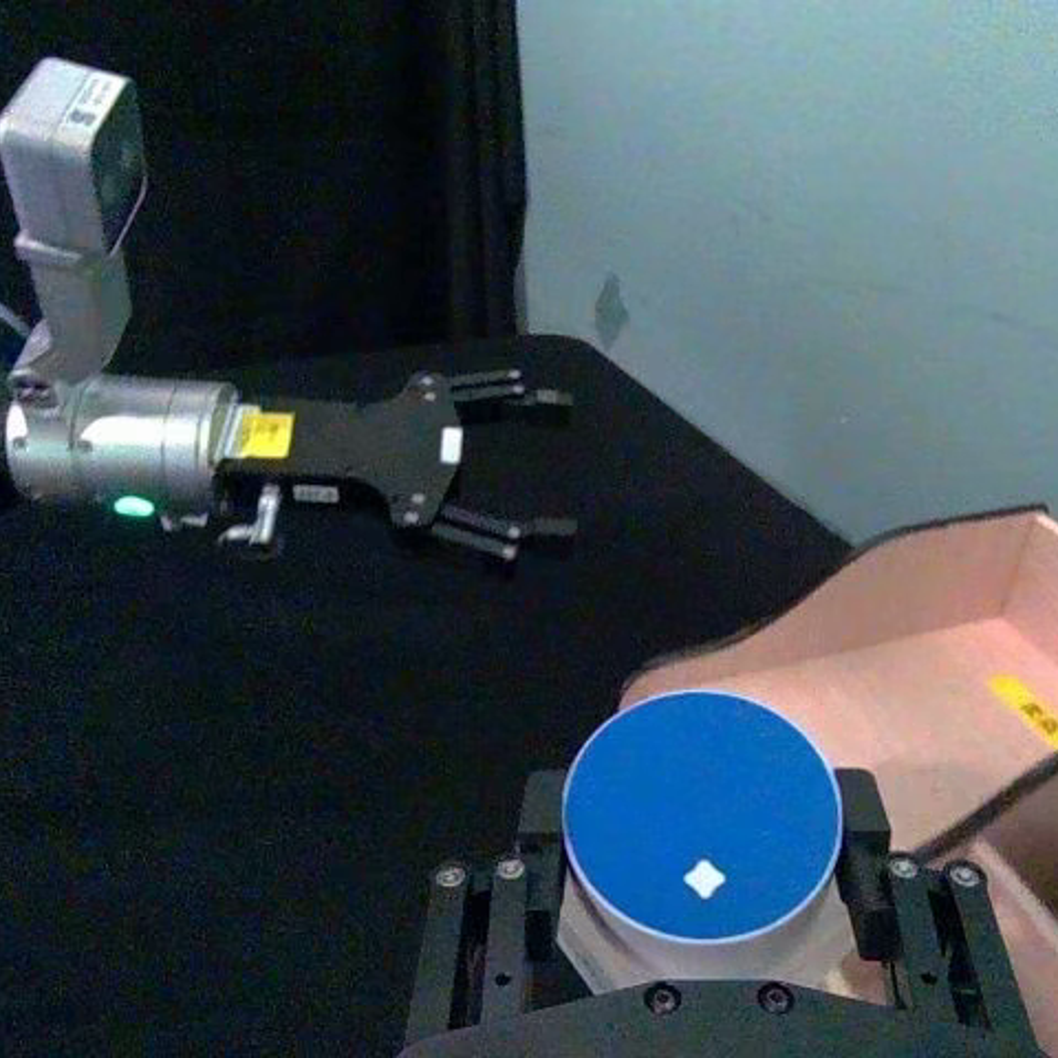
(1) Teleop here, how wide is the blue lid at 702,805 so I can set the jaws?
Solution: Side to side, the width of the blue lid at 702,805 is about 45 mm.
